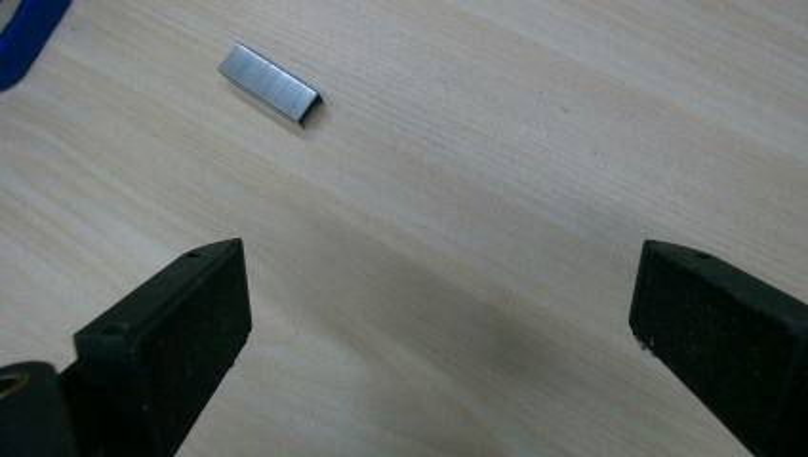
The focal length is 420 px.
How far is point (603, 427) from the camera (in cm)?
12.6
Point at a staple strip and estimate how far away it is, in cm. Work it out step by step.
Pixel: (271, 84)
Edges: (260, 98), (279, 67)
Size in the image = sqrt((279 - 260)**2 + (98 - 67)**2) = 36 px
Real size ~ 1.2 cm
Distance = focal length * real size / size in the image = 420 * 1.2 / 36 = 14.0 cm
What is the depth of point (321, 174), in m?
0.143
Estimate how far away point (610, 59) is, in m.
0.141
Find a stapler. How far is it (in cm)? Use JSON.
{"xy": [23, 37], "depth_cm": 15.1}
